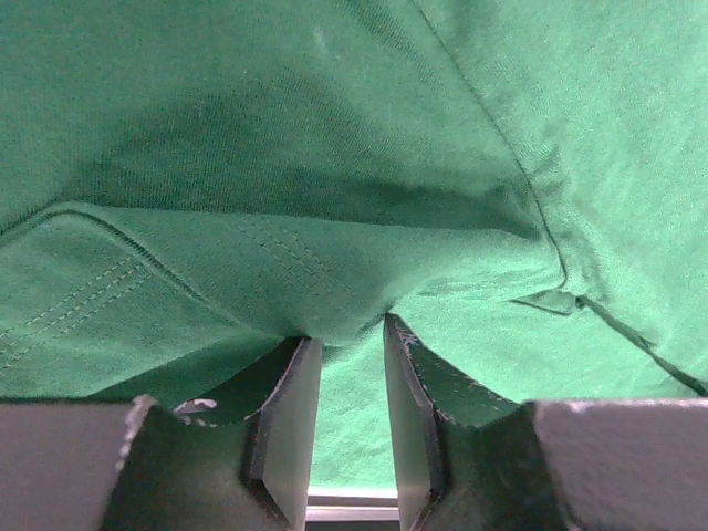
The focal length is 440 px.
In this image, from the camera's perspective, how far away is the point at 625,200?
16.2 cm

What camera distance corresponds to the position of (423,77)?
4.38 inches

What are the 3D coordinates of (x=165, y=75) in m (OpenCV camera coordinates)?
(-0.041, -0.042, 0.092)

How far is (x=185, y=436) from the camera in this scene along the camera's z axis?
4.1 centimetres

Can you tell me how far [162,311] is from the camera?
0.373 feet

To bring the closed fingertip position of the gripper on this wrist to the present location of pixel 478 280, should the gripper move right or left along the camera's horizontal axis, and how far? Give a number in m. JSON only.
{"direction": "right", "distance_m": 0.045}

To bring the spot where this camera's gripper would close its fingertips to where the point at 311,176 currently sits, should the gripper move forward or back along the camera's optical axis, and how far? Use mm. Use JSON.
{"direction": "back", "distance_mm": 33}

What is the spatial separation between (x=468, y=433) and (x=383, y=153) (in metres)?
0.090

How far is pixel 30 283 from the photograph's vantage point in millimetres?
100

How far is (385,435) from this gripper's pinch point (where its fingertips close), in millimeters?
80

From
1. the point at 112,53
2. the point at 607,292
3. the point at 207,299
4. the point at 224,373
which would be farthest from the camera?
the point at 607,292

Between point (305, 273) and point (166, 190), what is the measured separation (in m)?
0.042

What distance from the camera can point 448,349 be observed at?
0.600 feet

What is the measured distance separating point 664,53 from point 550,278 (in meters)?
0.080

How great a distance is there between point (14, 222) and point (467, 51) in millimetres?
115

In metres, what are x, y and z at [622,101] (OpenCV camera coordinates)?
(0.083, -0.054, 0.134)

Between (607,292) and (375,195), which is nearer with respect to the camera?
(375,195)

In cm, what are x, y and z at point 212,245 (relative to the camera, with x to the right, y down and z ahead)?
(-3.7, -0.7, 11.1)

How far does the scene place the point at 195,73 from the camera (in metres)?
0.094

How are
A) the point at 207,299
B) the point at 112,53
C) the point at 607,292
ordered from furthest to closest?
the point at 607,292
the point at 207,299
the point at 112,53

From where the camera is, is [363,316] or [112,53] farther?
[363,316]

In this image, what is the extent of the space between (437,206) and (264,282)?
0.191 ft

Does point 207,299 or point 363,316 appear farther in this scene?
point 363,316

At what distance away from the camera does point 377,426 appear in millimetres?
196

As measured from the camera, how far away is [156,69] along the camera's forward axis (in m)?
0.091

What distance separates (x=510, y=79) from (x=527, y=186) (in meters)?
0.039

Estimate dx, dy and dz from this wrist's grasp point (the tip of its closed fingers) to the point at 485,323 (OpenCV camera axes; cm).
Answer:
(5.5, 0.4, 3.1)
